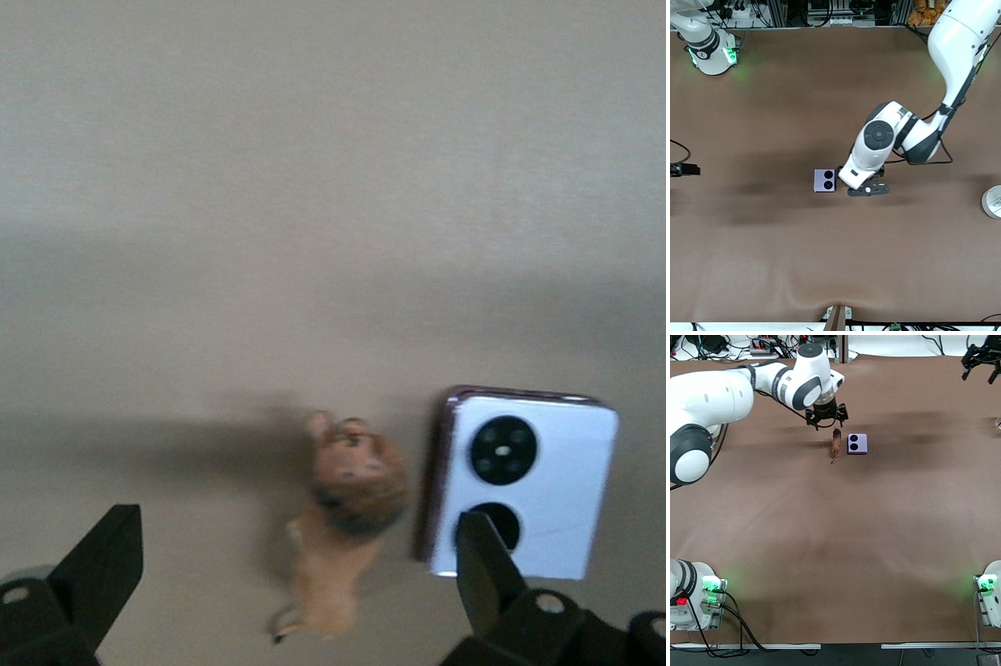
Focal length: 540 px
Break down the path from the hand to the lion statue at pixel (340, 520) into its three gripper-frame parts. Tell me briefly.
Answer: 1.2 cm right, 0.3 cm up and 0.8 cm forward, gripper frame.
